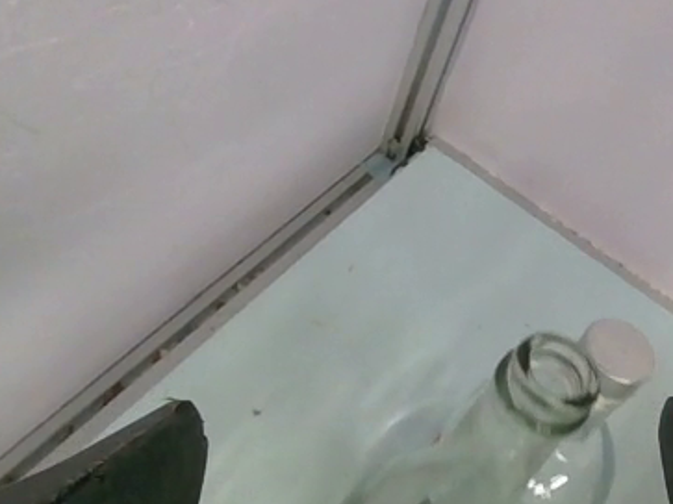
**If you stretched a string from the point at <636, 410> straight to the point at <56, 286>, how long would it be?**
It's about 426 mm.

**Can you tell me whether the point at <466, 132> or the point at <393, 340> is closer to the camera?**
Should be the point at <393, 340>.

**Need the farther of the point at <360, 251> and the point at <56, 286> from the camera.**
The point at <360, 251>, by depth.

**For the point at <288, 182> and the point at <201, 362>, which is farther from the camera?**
Probably the point at <288, 182>.

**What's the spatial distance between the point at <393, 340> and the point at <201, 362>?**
141 mm

